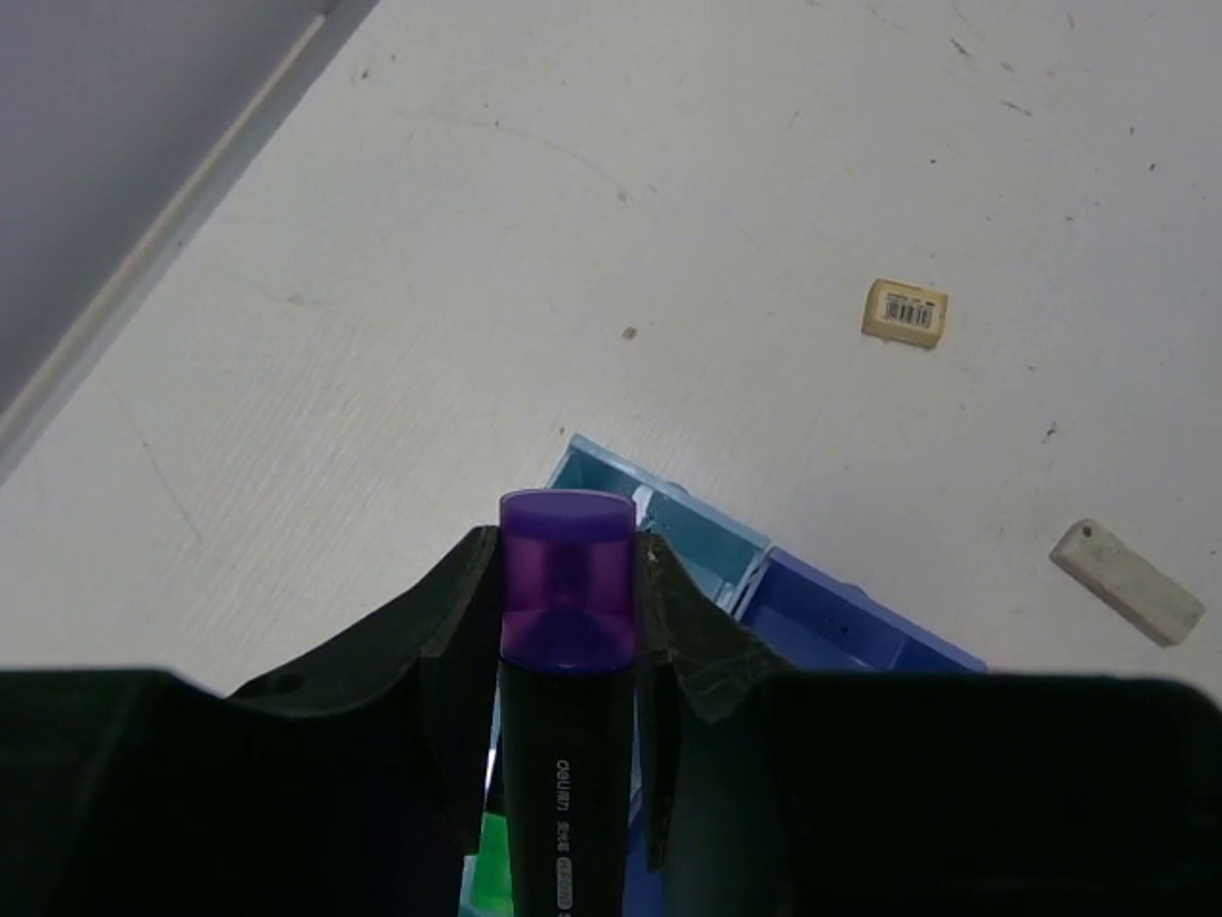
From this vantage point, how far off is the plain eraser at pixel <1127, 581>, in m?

approx. 0.295 m

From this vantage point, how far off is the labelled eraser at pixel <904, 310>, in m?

approx. 0.329 m

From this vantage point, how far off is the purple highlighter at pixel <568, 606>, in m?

approx. 0.130 m

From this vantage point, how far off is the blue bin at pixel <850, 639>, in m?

approx. 0.278 m

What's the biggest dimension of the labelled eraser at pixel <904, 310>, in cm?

approx. 3.4 cm

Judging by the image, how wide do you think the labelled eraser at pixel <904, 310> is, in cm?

approx. 2.4 cm

